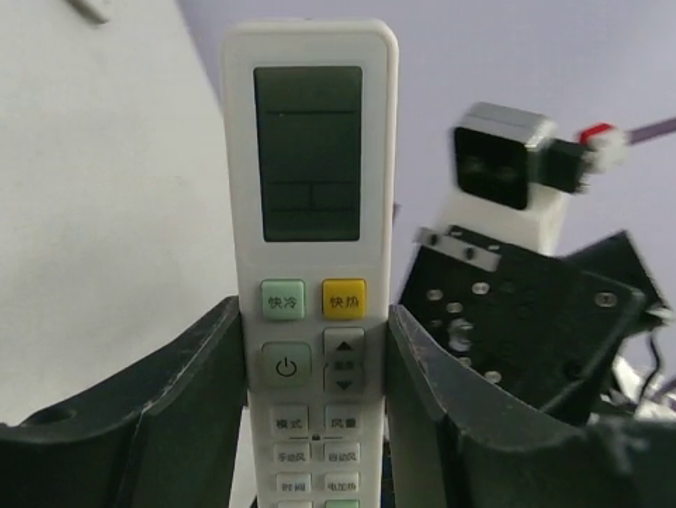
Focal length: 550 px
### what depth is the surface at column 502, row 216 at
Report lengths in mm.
268 mm

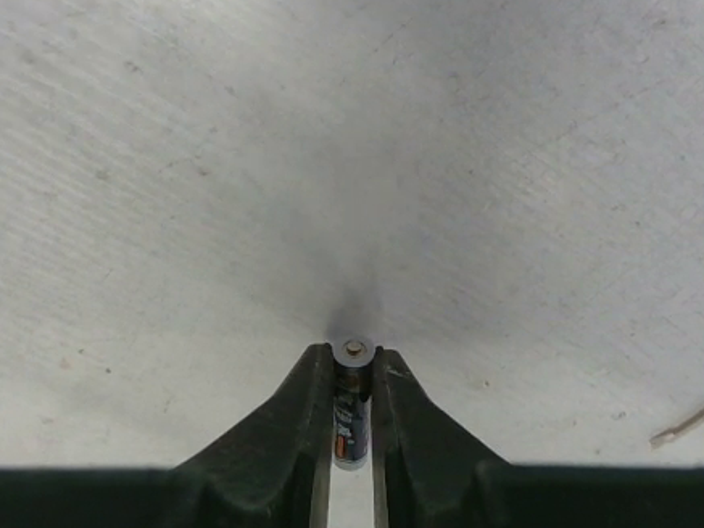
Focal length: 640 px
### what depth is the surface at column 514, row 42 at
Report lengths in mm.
110 mm

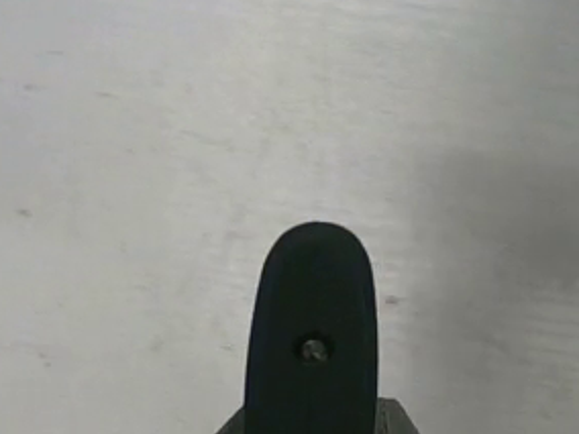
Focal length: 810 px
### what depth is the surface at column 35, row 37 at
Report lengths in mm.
226 mm

